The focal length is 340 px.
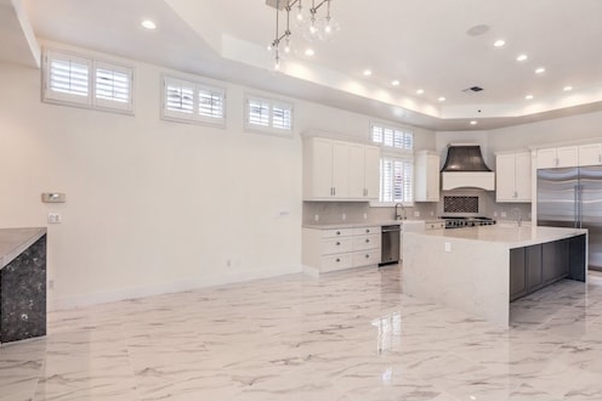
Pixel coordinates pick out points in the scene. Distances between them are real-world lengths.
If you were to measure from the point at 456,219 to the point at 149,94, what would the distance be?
6.98 m

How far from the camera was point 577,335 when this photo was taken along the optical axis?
3.11 meters

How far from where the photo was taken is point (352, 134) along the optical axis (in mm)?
6810

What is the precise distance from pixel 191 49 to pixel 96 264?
2.87 metres

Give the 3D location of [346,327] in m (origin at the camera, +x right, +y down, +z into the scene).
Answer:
(0.48, 1.31, 3.51)

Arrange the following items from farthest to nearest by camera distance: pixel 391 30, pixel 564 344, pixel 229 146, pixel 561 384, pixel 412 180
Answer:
1. pixel 412 180
2. pixel 229 146
3. pixel 391 30
4. pixel 564 344
5. pixel 561 384

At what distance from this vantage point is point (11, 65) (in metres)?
4.01

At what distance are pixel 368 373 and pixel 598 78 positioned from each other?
243 inches

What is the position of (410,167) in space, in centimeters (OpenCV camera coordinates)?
(258, -78, 777)

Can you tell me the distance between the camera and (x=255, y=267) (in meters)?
5.64

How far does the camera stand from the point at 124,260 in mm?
4621

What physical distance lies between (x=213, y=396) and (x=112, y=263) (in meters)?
2.89

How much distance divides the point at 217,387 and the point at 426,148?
7.26 meters

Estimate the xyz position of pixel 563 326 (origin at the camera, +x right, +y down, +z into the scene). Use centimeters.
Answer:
(277, 132, 337)

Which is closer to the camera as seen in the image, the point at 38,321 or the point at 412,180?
the point at 38,321

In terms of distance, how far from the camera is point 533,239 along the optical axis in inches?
143

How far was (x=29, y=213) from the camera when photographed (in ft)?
13.5

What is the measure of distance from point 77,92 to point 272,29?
96.7 inches

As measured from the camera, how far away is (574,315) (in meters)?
3.68

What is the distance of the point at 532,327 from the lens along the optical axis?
3.36 metres

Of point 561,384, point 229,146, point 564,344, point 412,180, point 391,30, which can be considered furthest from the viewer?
point 412,180

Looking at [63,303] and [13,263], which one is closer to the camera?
[13,263]
